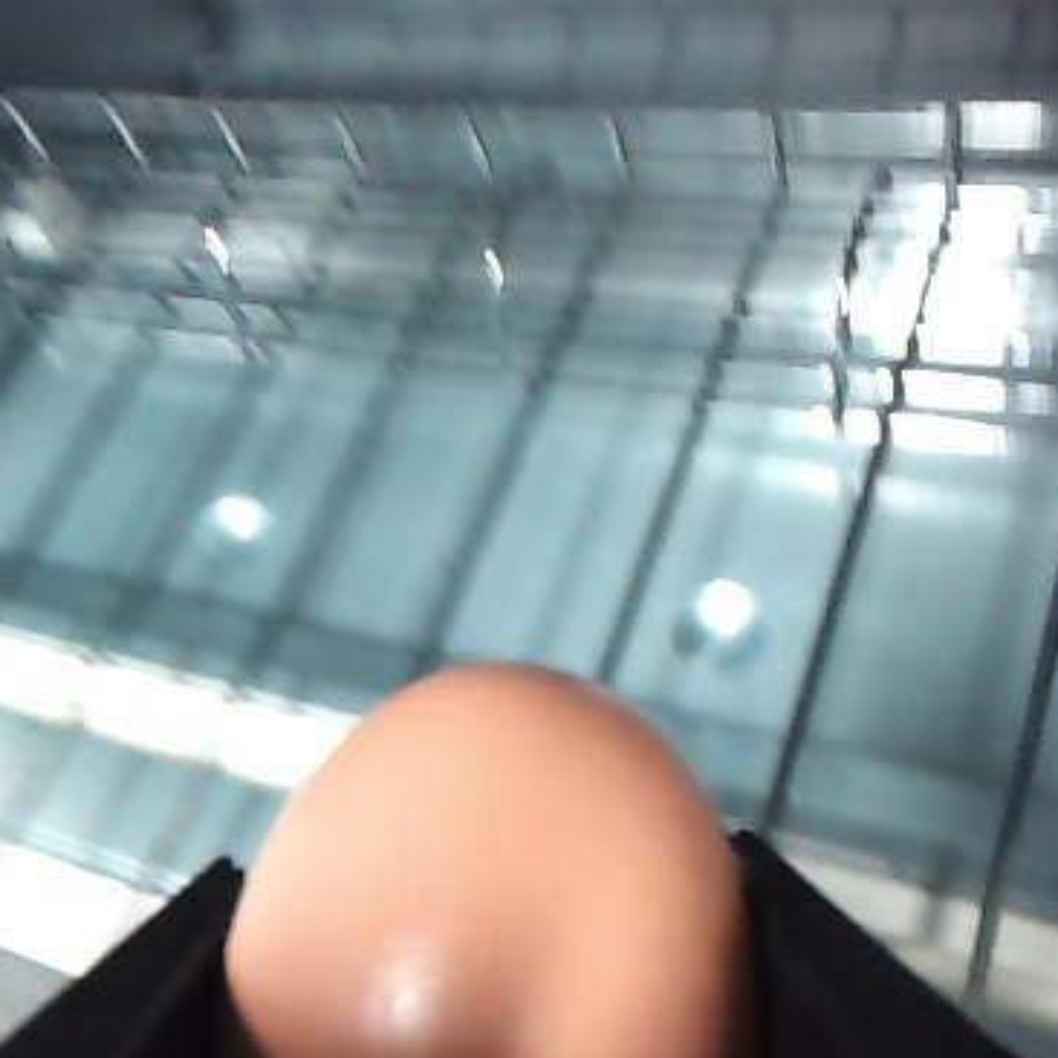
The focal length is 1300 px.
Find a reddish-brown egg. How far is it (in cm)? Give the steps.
Location: (489, 932)
Edges: (226, 968), (741, 968)
Apparent span = 741 - 226 = 515 px
Real span ~ 3.7 cm
Depth = focal length * real span / apparent span = 1300 * 3.7 / 515 = 9.3 cm
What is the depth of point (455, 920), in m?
0.090
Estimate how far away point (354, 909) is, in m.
0.092
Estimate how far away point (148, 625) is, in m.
0.270
